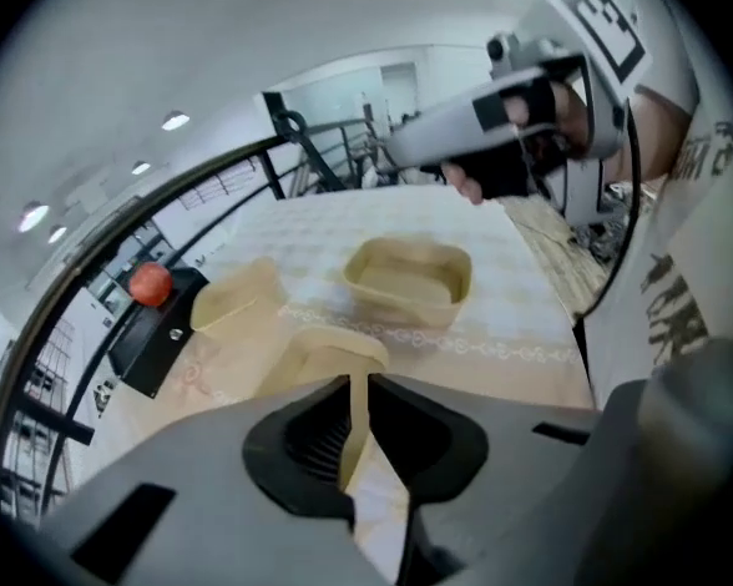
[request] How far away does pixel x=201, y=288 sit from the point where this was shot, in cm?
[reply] 28.8 centimeters
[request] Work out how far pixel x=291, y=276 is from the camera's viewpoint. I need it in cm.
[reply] 34.0 centimeters
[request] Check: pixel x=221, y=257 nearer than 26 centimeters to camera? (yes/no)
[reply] no
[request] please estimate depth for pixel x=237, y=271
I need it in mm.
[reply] 316 millimeters
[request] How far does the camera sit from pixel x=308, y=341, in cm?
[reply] 23.0 centimeters
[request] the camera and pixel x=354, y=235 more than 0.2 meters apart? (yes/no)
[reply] yes
